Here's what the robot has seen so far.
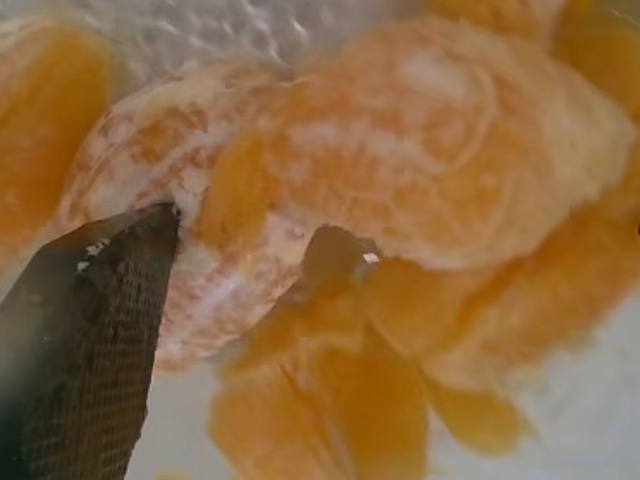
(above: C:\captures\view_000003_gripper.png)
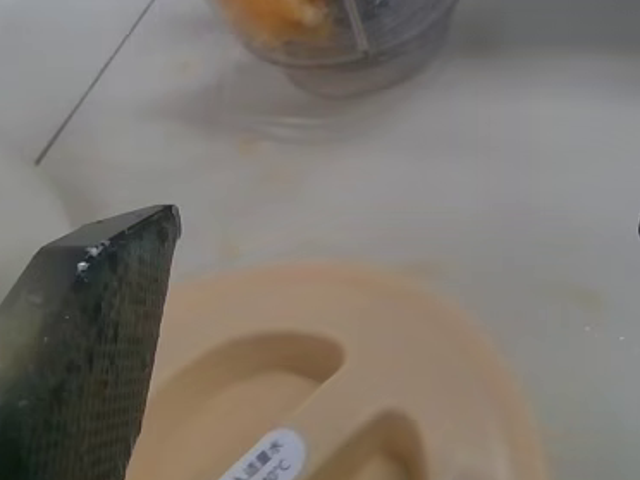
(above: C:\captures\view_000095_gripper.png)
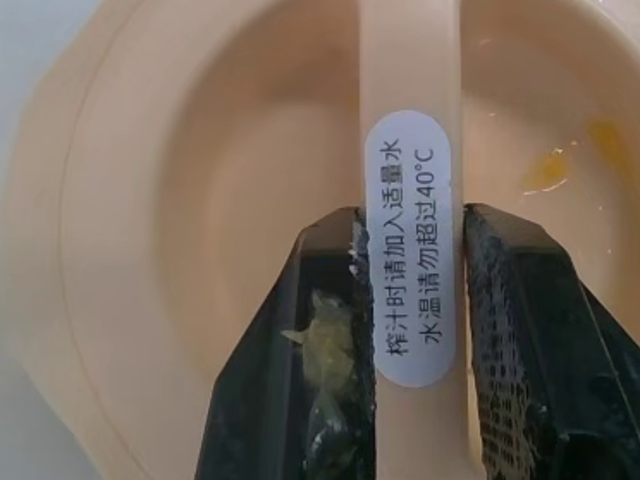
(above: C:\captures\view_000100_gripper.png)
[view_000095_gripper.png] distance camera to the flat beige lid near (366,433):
161 mm.
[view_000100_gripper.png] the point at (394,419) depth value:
102 mm.
